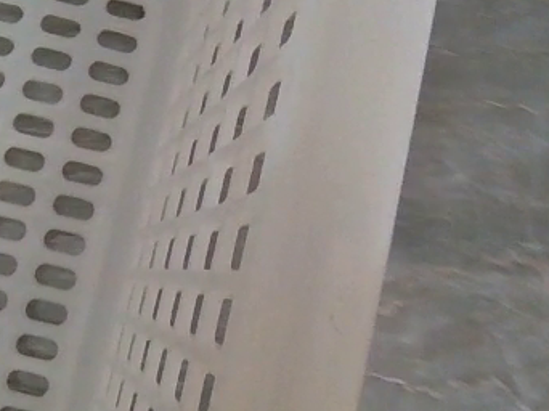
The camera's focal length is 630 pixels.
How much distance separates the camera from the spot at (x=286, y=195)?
That's 7.5 cm.
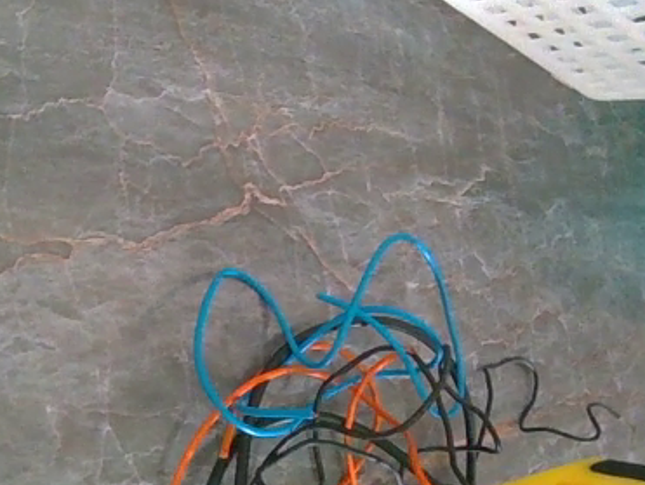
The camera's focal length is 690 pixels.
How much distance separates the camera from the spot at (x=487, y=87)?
That's 27.1 cm.
